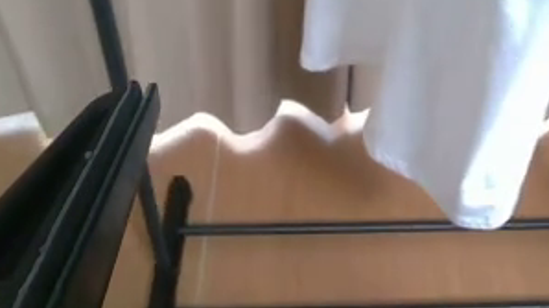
Query: Distance of the point at (37, 54) from the lens?
Result: about 115.5 cm
Query: Distance of the point at (247, 213) from the lens?
Result: about 111.3 cm
Query: Which has the lower depth value, the point at (336, 201) or the point at (116, 45)?
Result: the point at (116, 45)
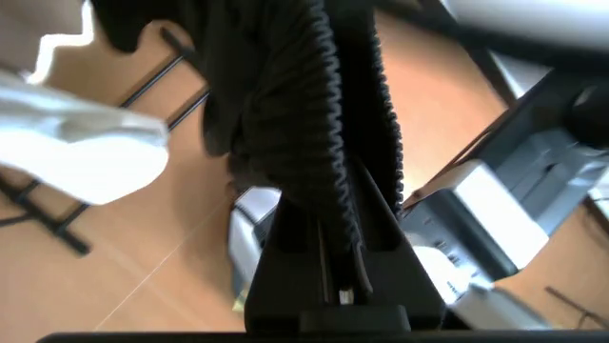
Query: Distance of the point at (158, 193) from the lens?
Result: about 114.0 cm
Query: Distance of the point at (520, 292) from the lens?
Result: about 146.8 cm
Query: Which has the lower depth value, the point at (128, 260) or the point at (575, 322)?
Result: the point at (128, 260)
